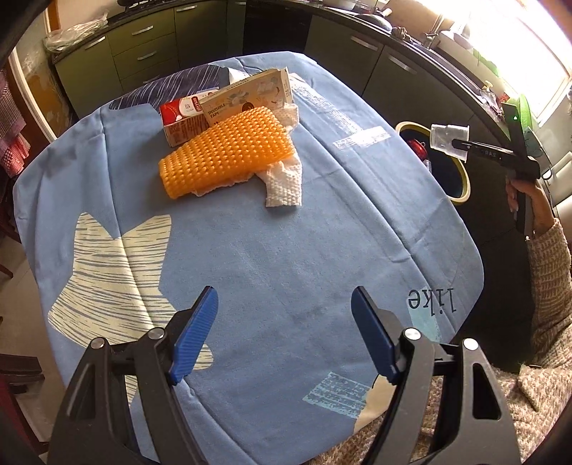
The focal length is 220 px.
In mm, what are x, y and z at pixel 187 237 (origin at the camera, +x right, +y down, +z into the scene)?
(-92, 3, 197)

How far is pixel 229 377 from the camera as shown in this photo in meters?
0.15

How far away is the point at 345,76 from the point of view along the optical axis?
759 mm

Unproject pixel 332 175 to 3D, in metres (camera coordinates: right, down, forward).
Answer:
(0.057, -0.069, 0.249)

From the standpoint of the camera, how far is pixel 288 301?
0.19 m

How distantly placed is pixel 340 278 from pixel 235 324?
106 millimetres

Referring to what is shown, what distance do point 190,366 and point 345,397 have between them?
162 mm

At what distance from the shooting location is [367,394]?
0.525 feet

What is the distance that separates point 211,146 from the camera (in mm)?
202

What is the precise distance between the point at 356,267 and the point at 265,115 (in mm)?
189

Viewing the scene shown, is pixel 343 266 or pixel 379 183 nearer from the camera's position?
pixel 343 266

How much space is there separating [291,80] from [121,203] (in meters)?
0.33

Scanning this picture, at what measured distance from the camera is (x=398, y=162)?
0.28 metres

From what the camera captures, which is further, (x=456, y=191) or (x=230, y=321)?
(x=456, y=191)

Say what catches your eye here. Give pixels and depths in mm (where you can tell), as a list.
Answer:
- bin (463, 186): 385 mm
- knit sleeve (551, 286)
- orange bumpy sheet (229, 150): 204 mm
- red carton (182, 118): 211 mm
- cup (449, 138): 301 mm
- white paper towel (284, 182): 221 mm

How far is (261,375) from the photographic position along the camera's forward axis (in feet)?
0.52

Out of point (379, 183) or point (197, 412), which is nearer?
point (197, 412)

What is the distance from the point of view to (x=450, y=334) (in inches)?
7.55
